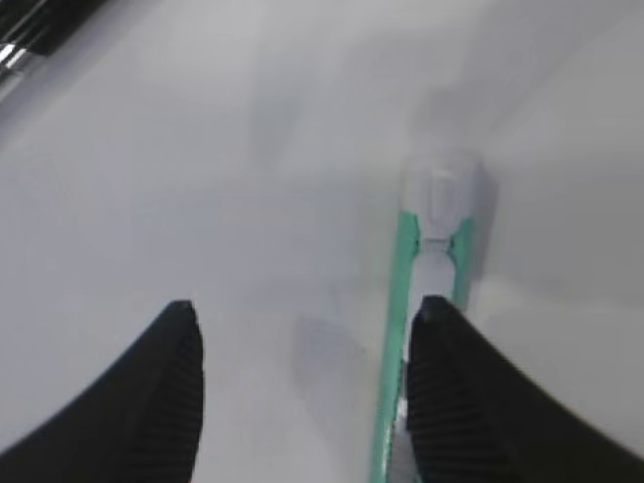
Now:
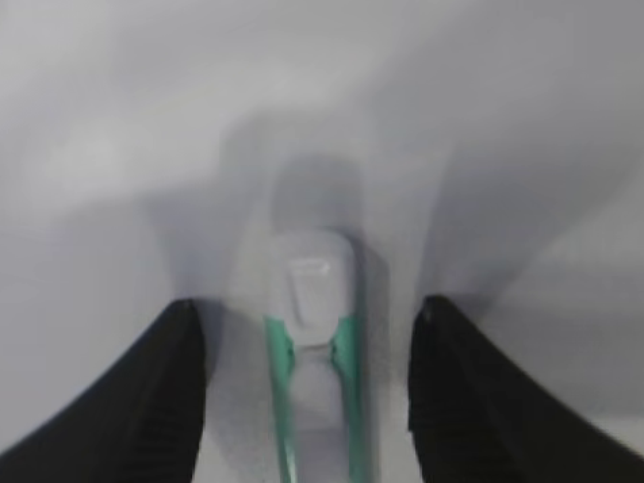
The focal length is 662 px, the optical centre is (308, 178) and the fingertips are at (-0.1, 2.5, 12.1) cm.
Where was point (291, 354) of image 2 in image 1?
[417, 243]
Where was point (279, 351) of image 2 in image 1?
[408, 239]
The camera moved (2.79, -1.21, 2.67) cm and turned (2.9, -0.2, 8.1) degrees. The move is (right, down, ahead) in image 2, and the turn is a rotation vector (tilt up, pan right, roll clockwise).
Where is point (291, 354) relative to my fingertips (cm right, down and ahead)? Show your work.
In image 1: (417, 243)
Lens distortion: small
Corrected for the turn = (417, 243) rotated by (-2.9, 0.2, -8.1) degrees = (430, 261)
Parallax in x = 430 - 291 = 139 px
Pixels from centre = 430 - 308 = 122 px
Depth = (focal length * move right - pixels from centre * move ahead) / parallax = (662 * 2.79 - 122 * 2.67) / 139 = (1846.98 - 325.74) / 139 = 1521.24 / 139 = 10.9 cm
Right of the camera = (x - centre x) * depth / focal length = (291 - 308) * 10.9 / 662 = -0.3 cm
Down from the camera = (y - centre y) * depth / focal length = (354 - 178) * 10.9 / 662 = 2.9 cm
From the fingertips = (right, down, depth) - fingertips = (-0.3, 2.9, 10.9) - (-0.1, 2.5, 12.1) = (-0.2, 0.4, -1.2) cm
Would closing now pinch that exact spot? yes
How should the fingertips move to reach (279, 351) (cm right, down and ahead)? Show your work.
In image 1: (408, 239)
Lens distortion: small
Corrected for the turn = (408, 239) rotated by (-2.9, 0.2, -8.1) degrees = (421, 258)
Parallax in x = 421 - 279 = 142 px
Pixels from centre = 421 - 308 = 113 px
Depth = (focal length * move right - pixels from centre * move ahead) / parallax = (662 * 2.79 - 113 * 2.67) / 142 = (1846.98 - 301.71) / 142 = 1545.27 / 142 = 10.9 cm
Right of the camera = (x - centre x) * depth / focal length = (279 - 308) * 10.9 / 662 = -0.5 cm
Down from the camera = (y - centre y) * depth / focal length = (351 - 178) * 10.9 / 662 = 2.8 cm
From the fingertips = (right, down, depth) - fingertips = (-0.5, 2.8, 10.9) - (-0.1, 2.5, 12.1) = (-0.4, 0.3, -1.2) cm
Would closing now pinch that exact spot? yes
